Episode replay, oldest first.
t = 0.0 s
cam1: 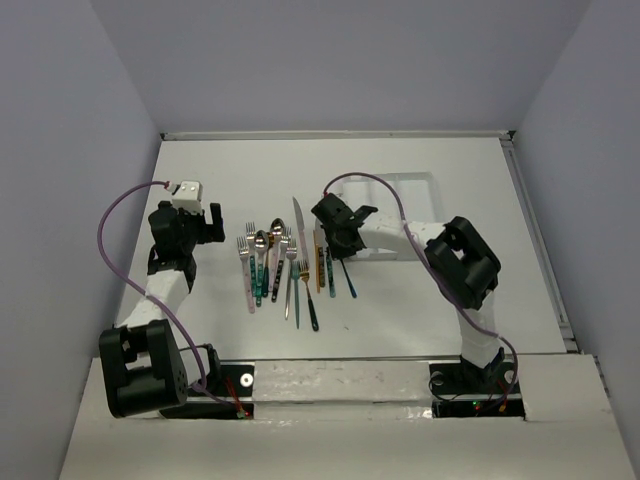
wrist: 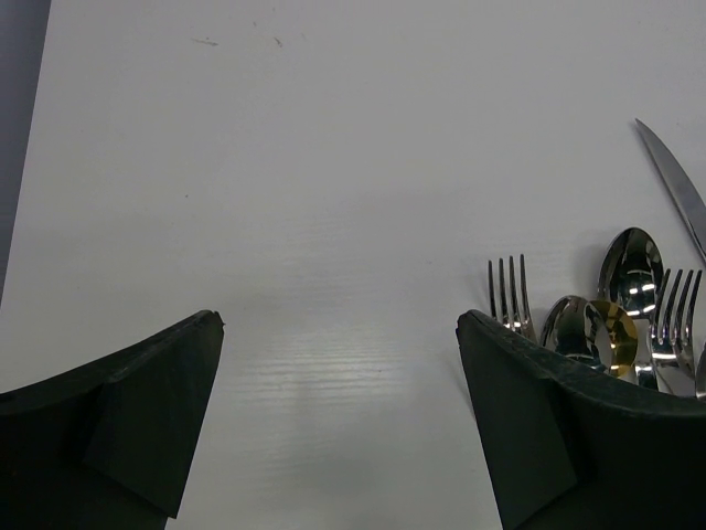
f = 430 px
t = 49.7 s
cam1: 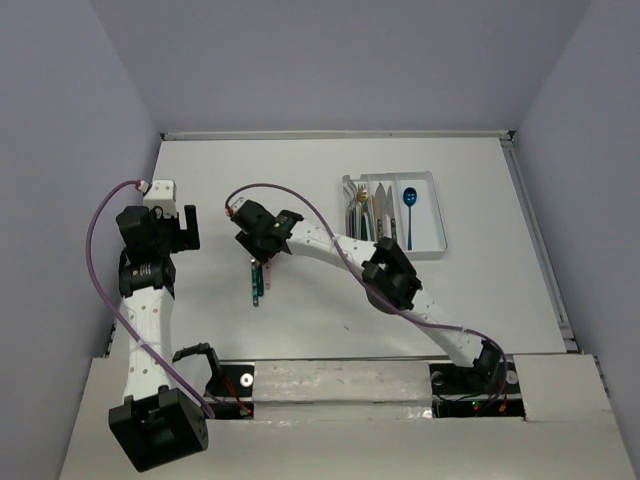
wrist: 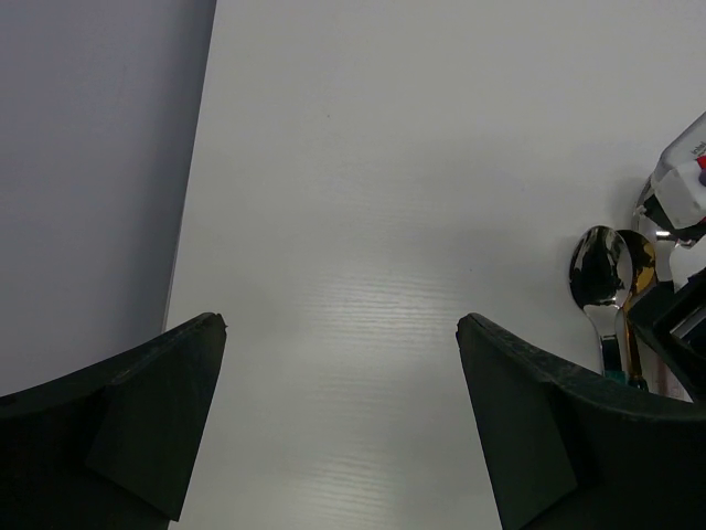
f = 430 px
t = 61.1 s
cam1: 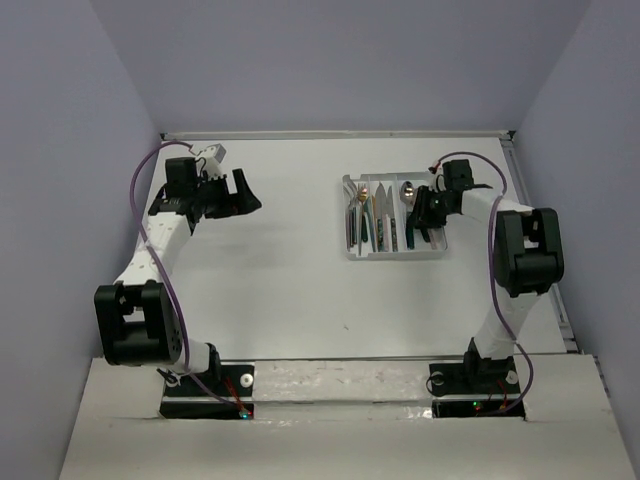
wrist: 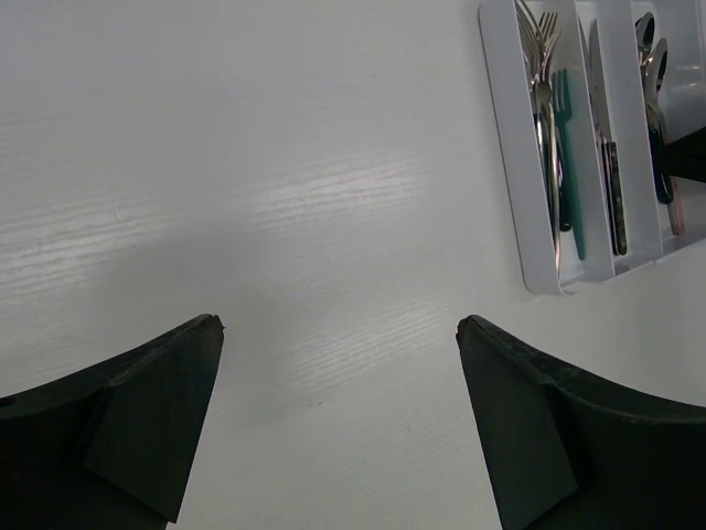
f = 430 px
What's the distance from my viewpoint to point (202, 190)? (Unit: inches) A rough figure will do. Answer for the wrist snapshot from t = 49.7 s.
14 inches
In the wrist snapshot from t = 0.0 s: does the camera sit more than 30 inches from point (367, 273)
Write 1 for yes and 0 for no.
0
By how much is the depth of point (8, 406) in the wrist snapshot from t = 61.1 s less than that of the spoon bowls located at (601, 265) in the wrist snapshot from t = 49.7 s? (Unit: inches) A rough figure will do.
8 inches
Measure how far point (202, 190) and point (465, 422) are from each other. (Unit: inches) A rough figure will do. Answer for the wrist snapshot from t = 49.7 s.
11 inches
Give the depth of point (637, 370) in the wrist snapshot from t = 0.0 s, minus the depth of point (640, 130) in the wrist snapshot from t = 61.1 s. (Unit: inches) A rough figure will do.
-7 inches
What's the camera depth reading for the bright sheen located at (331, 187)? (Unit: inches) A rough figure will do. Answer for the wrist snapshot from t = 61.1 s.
12 inches
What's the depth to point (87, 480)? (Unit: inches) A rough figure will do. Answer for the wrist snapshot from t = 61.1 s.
3 inches
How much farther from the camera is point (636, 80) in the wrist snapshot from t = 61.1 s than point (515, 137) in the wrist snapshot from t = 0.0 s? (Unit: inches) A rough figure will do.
5 inches
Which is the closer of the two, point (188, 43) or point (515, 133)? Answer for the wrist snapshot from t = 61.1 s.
Point (188, 43)
